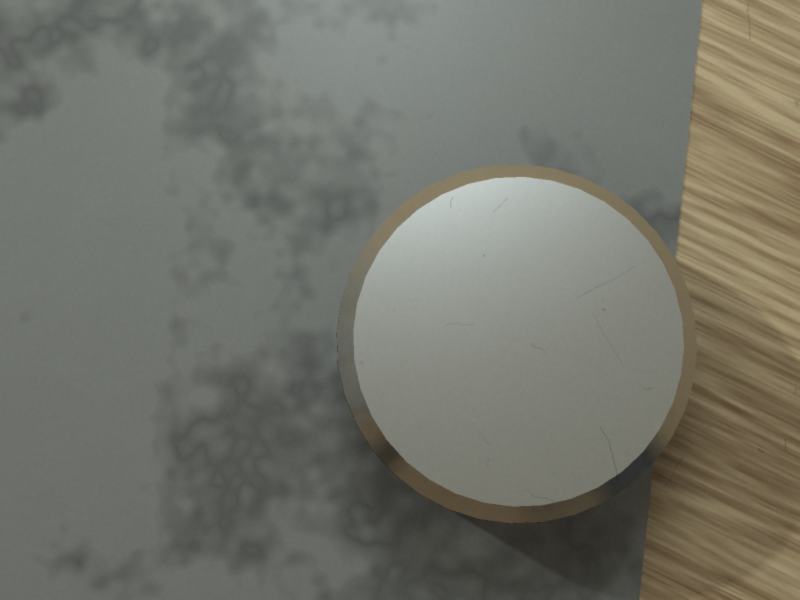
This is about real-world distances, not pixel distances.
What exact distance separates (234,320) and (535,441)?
0.289 ft

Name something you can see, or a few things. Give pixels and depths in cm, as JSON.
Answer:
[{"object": "can", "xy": [516, 343], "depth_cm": 28.7}]

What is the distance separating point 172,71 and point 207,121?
17 mm

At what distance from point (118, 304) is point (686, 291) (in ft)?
0.47

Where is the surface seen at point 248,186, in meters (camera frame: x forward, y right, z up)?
(0.327, -0.040, 0.030)

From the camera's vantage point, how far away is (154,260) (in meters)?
0.32

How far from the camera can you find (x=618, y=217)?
0.953 ft

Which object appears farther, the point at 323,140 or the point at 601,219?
the point at 323,140

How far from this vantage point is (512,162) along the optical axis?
0.33m

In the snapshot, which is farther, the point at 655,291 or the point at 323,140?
the point at 323,140

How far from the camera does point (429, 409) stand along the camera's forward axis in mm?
285

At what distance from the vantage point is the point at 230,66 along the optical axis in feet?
1.08

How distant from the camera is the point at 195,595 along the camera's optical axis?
1.029 ft

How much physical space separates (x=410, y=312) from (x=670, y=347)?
0.200ft

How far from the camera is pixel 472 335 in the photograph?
287 millimetres

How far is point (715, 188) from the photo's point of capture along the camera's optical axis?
32.8 centimetres

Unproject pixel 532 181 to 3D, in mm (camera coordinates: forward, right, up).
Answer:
(291, 31, 28)
